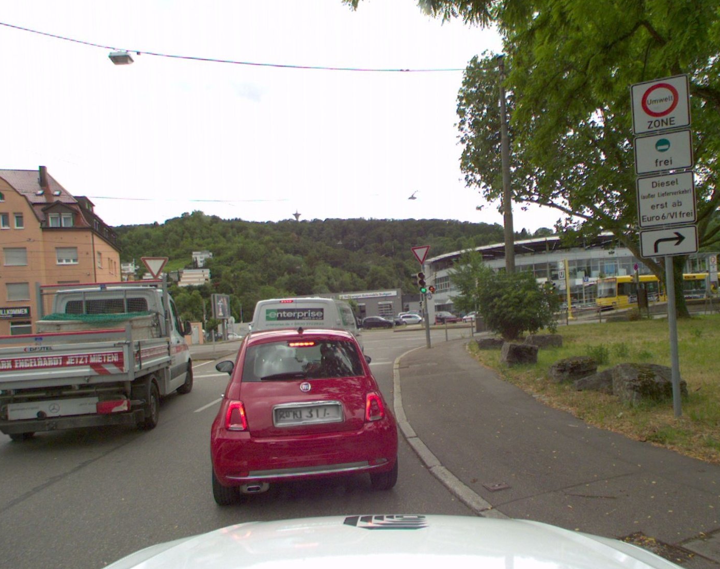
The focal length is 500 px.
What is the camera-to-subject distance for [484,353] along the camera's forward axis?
46.8ft

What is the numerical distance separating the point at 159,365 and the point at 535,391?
6259 millimetres

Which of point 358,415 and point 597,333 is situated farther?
point 597,333

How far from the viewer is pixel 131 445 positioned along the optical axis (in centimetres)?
652

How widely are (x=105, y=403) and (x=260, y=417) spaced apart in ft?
11.4

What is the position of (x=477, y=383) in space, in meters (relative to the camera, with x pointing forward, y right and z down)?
(9.49, 2.29, 1.91)

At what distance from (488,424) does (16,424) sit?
19.6 feet

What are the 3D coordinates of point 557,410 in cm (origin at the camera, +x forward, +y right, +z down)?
(685, 280, 177)

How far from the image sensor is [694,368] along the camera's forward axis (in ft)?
29.2

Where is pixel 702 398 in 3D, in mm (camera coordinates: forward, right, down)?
(6254, 4469, 1470)

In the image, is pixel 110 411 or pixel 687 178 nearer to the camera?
pixel 687 178

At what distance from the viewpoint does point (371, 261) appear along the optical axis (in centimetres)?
3972

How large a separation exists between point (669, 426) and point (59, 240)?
2095 inches

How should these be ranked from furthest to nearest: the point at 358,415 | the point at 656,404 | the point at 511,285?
the point at 511,285 → the point at 656,404 → the point at 358,415

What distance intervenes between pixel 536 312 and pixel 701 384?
10768 millimetres

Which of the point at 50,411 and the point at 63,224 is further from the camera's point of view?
the point at 63,224

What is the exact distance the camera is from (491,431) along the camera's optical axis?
5994mm

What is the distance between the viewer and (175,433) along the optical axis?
282 inches

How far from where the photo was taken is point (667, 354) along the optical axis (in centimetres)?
1117

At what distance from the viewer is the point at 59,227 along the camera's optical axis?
47816 mm

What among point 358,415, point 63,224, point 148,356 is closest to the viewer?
point 358,415

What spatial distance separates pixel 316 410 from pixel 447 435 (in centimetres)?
242

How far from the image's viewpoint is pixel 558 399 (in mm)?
7612
